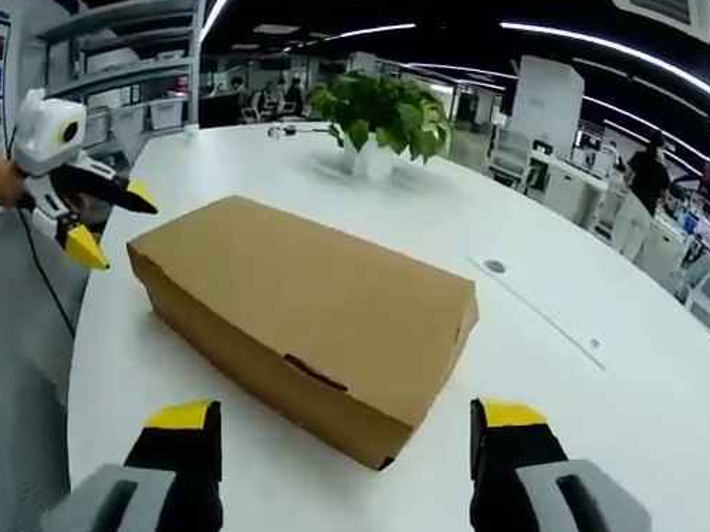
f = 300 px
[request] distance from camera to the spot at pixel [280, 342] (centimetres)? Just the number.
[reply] 16.6
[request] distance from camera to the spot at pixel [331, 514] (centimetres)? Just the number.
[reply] 15.2
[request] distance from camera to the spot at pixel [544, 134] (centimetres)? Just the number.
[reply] 418.6
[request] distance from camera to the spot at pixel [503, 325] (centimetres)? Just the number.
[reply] 33.9
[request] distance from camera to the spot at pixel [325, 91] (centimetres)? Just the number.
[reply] 67.7
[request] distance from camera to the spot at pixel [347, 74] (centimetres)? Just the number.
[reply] 62.4
